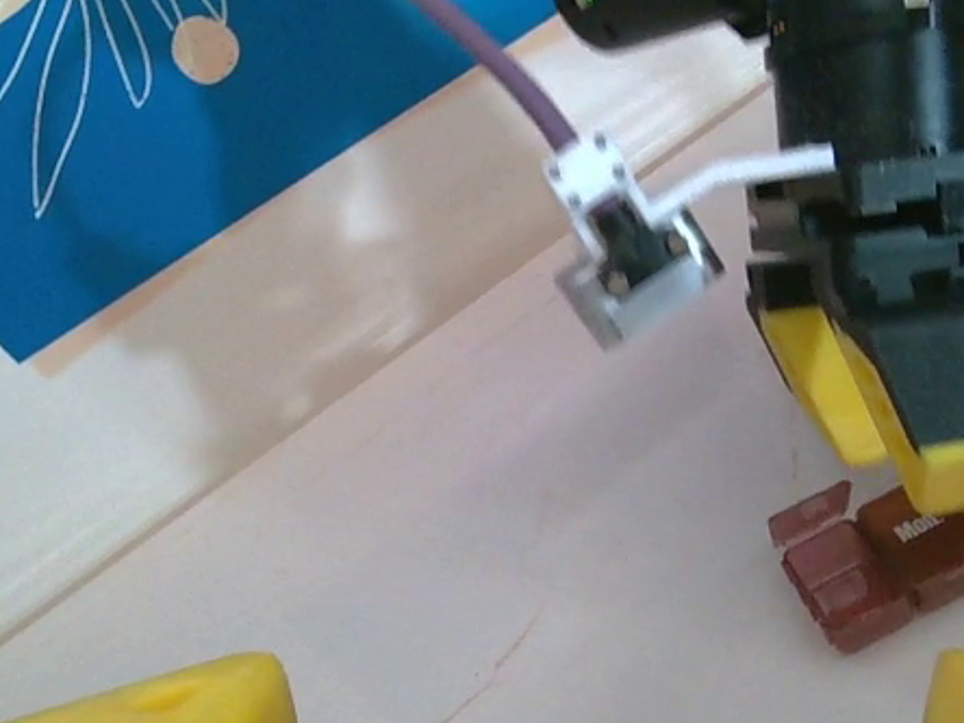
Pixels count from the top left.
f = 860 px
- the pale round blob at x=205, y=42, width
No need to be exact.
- ~4 centimetres
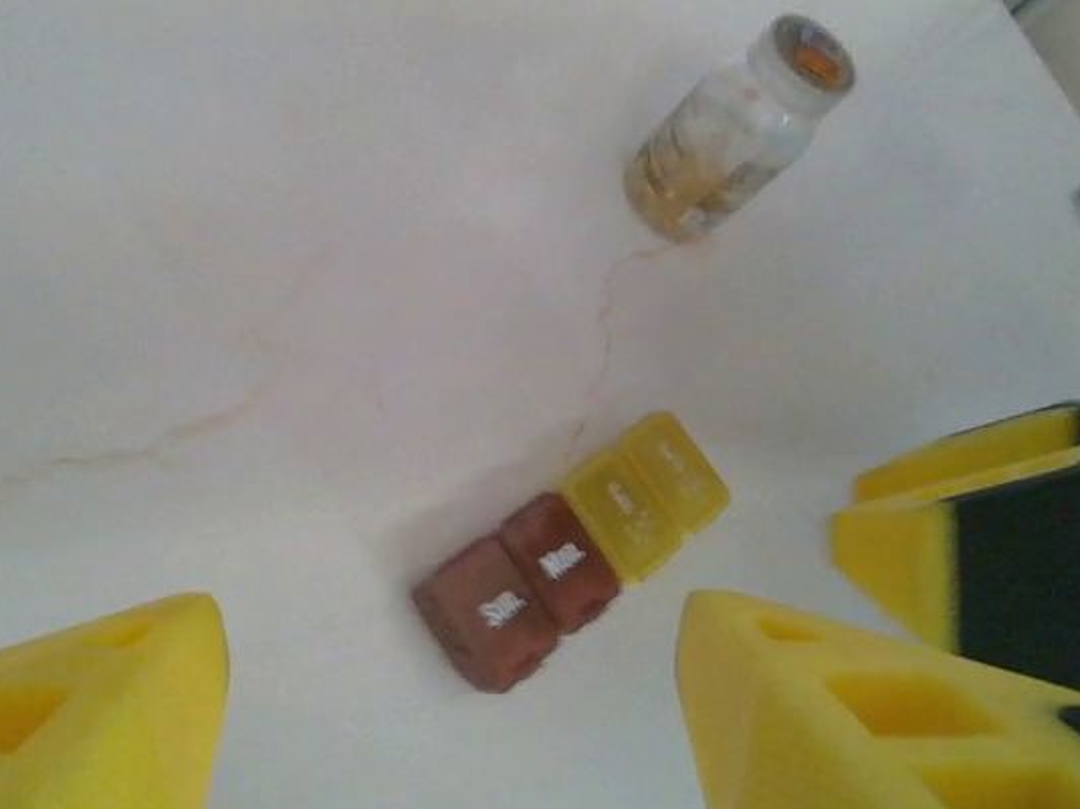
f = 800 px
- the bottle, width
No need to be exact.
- ~5 centimetres
